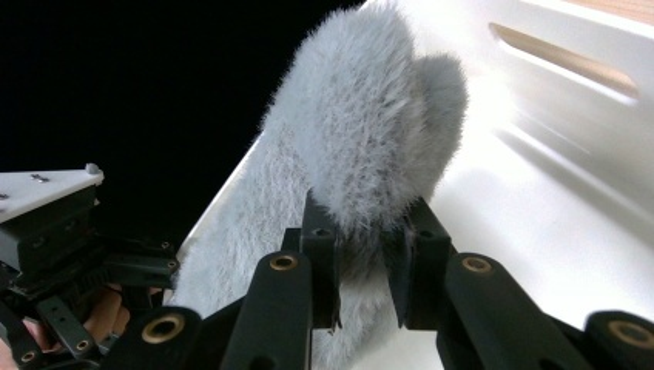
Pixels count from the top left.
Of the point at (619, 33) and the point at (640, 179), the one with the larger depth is the point at (640, 179).
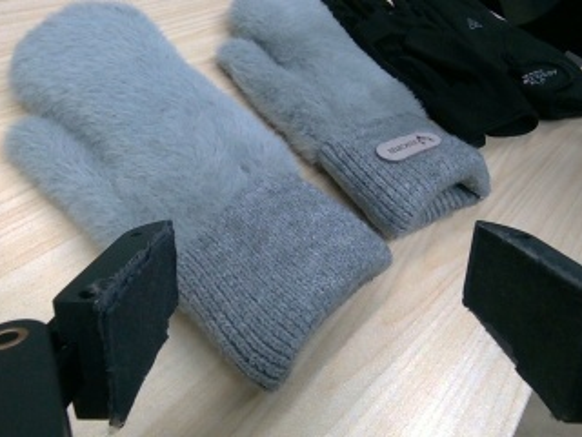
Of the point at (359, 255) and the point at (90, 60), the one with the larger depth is the point at (90, 60).
